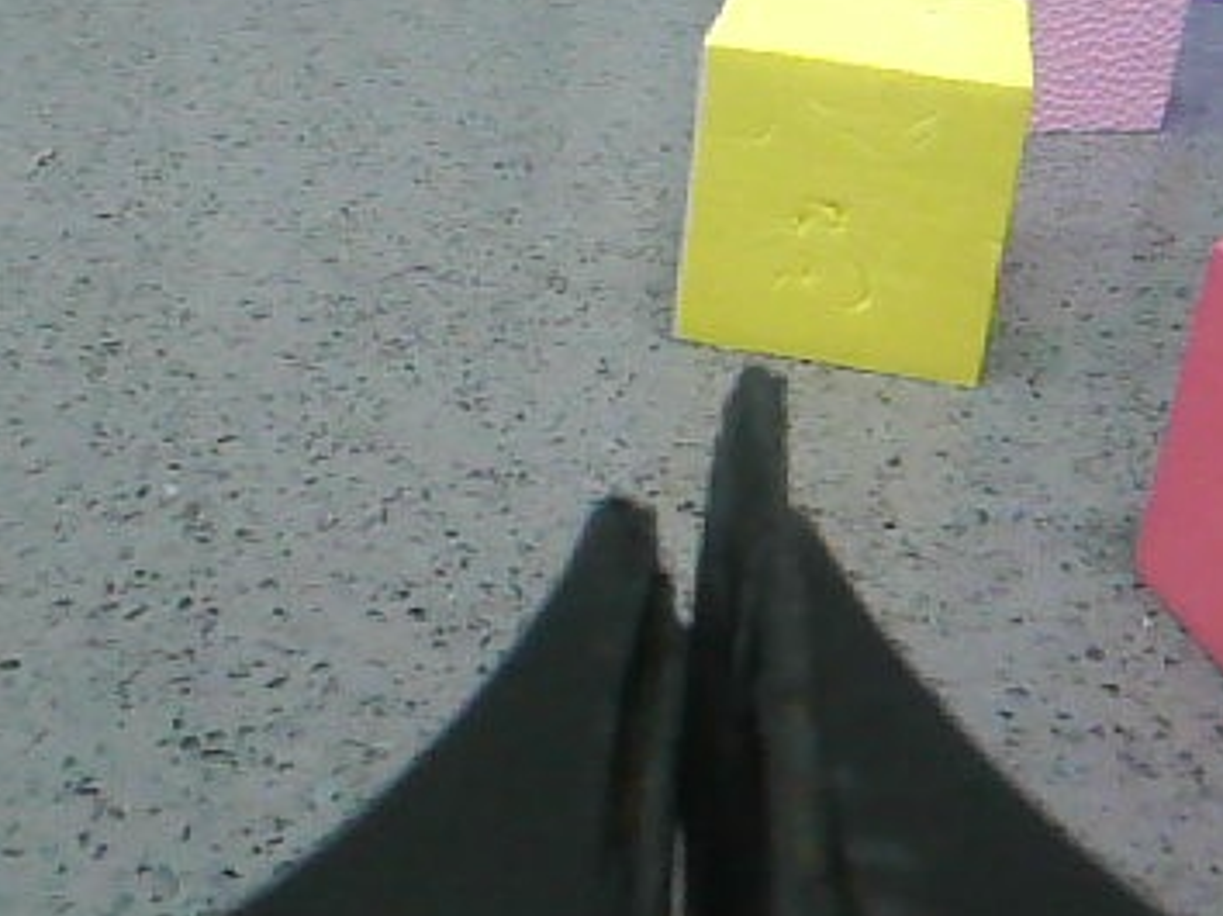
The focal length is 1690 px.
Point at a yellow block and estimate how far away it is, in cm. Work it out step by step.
Location: (865, 101)
Endpoints: (697, 148), (1015, 193)
Apparent size = sqrt((1015 - 697)**2 + (193 - 148)**2) = 321 px
Physical size ~ 5.9 cm
Distance = focal length * physical size / apparent size = 1690 * 5.9 / 321 = 31.1 cm
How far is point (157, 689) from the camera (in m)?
0.23
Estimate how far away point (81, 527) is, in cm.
25.7
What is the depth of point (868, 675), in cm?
9.5
